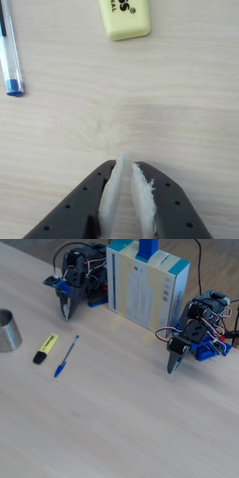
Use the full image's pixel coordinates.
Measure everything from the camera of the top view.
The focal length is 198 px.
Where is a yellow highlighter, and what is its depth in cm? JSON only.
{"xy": [125, 18], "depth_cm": 12.5}
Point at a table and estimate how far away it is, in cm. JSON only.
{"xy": [228, 100], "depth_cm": 12.8}
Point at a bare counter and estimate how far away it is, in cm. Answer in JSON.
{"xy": [228, 112], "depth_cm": 12.8}
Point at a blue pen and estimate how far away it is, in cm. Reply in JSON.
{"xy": [7, 47], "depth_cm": 14.0}
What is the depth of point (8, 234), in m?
0.136
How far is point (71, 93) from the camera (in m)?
0.137
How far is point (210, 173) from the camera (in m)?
0.127
